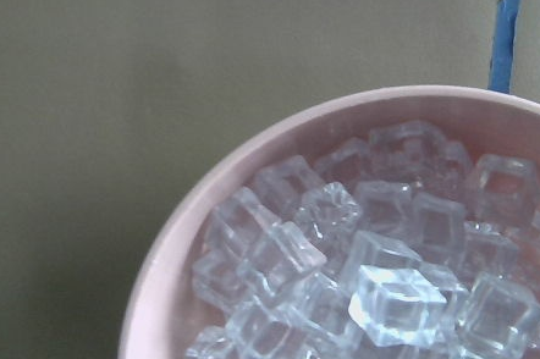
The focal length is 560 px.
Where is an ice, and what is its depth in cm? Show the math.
Pixel: (502, 184)
Edges: (499, 222), (508, 158)
Size in the image = √((508 − 499)² + (222 − 158)²) = 65 px
True size ≈ 2.7 cm
Distance = focal length × true size / size in the image = 560 × 2.7 / 65 = 23.3 cm
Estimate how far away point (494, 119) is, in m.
0.199
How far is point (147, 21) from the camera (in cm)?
28.0
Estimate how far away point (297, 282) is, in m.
0.215
